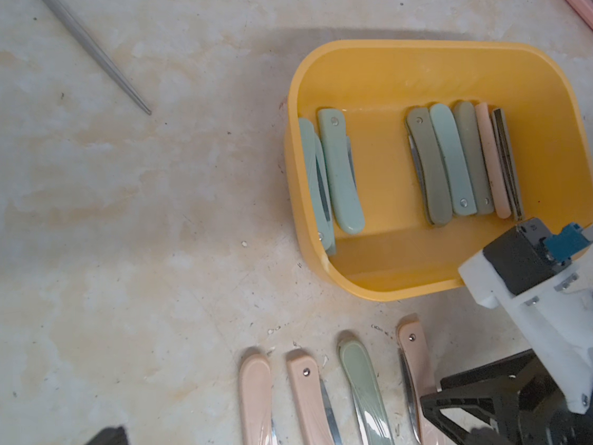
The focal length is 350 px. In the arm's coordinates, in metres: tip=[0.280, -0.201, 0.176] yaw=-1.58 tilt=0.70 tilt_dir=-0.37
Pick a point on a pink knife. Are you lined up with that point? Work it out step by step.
Pink knife: pixel (420, 384)
Going straight down, the gripper lands at: (215, 348)
Offset right in the picture ~ 0.159 m
Offset up in the picture ~ -0.031 m
Picture right, in the arm's axes = (cos(yaw), sin(yaw)) = (cos(-1.58), sin(-1.58)) = (-0.009, -1.000)
Picture up, in the arm's axes = (-sin(yaw), cos(yaw)) = (1.000, -0.009)
Move = offset right * picture right + offset up * picture up = 0.159 * (-0.009, -1.000) + (-0.031) * (1.000, -0.009) = (-0.032, -0.159) m
New position = tip + move = (0.280, -0.201) + (-0.032, -0.159) = (0.248, -0.360) m
Distance to move = sqrt((-0.032)**2 + (-0.159)**2) = 0.162 m
Lined up (within 0.02 m)? 0.162 >= 0.02, so no
